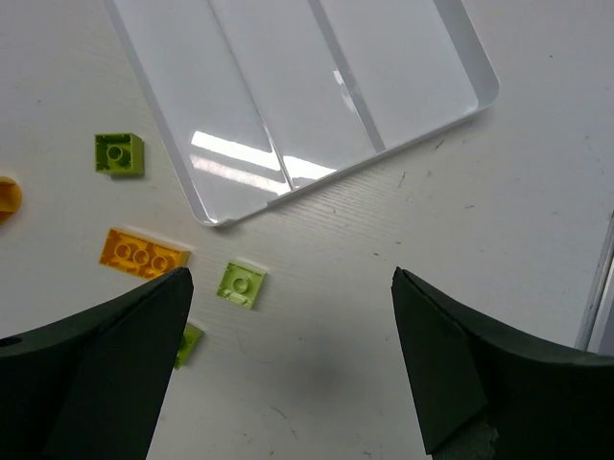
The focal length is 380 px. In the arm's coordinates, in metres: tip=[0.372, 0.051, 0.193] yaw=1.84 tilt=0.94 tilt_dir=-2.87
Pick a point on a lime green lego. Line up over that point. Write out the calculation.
Lime green lego: pixel (120, 149)
Spot straight below the gripper: (300, 265)
Error right in the picture ≈ -0.150 m
Error up in the picture ≈ 0.094 m
Picture right, in the arm's axes = (cos(yaw), sin(yaw)) = (cos(1.84), sin(1.84)) = (-0.266, 0.964)
Picture up, in the arm's axes = (-sin(yaw), cos(yaw)) = (-0.964, -0.266)
Move = error right × picture right + error up × picture up = -0.150 × (-0.266, 0.964) + 0.094 × (-0.964, -0.266) = (-0.051, -0.170) m
Goal = tip + move = (0.372, 0.051) + (-0.051, -0.170) = (0.321, -0.119) m
Length of the move = √((-0.051)² + (-0.170)²) = 0.177 m
Lined up to begin with (within 0.02 m)? 0.177 ≥ 0.02, so no
